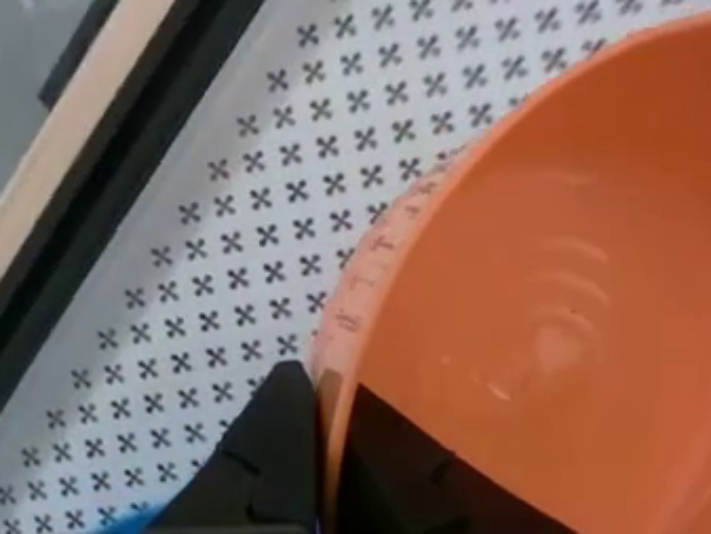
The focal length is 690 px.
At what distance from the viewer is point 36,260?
19.1cm

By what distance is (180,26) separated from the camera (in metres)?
0.190

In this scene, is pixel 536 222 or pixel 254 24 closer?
pixel 536 222

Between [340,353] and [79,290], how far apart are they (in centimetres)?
13.2

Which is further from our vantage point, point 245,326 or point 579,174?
point 245,326

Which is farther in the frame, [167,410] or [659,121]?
[167,410]

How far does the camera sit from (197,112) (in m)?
0.205

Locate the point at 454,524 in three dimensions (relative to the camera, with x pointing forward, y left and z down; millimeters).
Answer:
(62, -9, 23)

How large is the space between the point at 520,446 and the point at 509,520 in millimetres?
81

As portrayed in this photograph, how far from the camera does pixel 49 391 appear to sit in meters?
0.209

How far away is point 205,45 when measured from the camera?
19.0 centimetres

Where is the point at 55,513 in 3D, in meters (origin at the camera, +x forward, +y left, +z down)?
(0.211, 0.098, 0.081)

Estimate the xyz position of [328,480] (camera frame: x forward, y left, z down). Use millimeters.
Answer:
(82, 3, 26)

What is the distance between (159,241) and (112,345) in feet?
0.120

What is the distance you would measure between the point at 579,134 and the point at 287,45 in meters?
0.106

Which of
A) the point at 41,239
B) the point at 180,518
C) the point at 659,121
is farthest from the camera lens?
the point at 41,239

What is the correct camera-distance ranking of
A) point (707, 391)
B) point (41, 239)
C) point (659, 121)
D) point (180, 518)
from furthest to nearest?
point (41, 239) > point (707, 391) > point (659, 121) > point (180, 518)

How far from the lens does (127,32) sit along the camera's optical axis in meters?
0.196

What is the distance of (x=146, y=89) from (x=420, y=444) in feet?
0.484

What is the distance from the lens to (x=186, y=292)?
208mm

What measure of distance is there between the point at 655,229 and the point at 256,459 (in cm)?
10.3

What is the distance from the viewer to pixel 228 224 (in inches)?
8.14

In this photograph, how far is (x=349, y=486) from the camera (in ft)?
0.259
